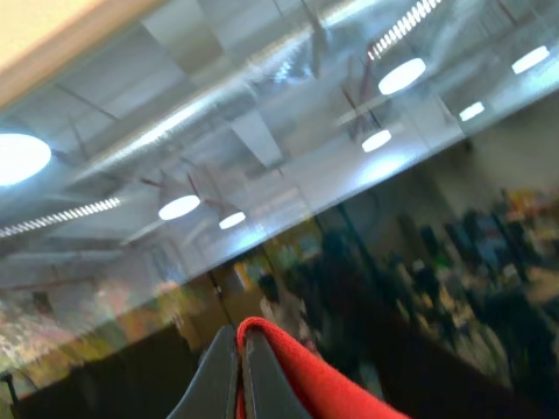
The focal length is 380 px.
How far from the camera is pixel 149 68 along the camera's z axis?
75.8 cm

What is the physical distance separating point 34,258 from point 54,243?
92mm

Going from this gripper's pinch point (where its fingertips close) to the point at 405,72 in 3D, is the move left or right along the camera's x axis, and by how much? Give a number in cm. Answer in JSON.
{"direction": "right", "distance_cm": 22.8}

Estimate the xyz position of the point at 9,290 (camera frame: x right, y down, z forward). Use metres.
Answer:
(-0.784, 0.236, 1.024)

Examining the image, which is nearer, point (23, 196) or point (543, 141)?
point (23, 196)

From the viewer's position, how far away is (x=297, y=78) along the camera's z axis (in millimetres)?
725

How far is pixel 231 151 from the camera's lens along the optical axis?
2.573ft

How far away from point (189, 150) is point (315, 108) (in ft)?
0.94

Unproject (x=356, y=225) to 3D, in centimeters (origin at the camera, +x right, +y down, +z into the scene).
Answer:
(36.8, 7.6, 186.6)

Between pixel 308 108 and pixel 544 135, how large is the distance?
186.1cm

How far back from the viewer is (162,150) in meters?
0.82

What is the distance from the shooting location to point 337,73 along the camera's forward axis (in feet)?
2.31

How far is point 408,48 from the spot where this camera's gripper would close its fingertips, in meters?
0.69

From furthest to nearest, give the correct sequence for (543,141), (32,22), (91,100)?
(543,141) → (91,100) → (32,22)

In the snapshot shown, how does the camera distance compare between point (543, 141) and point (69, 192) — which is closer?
point (69, 192)

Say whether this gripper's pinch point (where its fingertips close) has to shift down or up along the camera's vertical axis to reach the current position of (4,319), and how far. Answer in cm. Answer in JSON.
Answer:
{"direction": "down", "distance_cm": 29.4}

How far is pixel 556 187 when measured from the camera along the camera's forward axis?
204.9cm

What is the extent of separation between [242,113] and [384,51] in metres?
0.28

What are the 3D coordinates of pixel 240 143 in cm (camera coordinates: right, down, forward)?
(-8.2, -13.5, 77.5)

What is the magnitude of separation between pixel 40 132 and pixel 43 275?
16.15 inches

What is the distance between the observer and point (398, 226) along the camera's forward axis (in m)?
2.19

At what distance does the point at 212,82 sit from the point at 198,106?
59mm

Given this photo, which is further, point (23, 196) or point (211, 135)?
point (23, 196)

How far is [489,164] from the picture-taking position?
2100 millimetres

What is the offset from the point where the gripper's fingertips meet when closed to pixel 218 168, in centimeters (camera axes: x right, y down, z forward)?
(-12.1, -12.2, 70.3)

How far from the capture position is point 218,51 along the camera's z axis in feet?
2.41

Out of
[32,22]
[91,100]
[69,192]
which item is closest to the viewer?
[32,22]
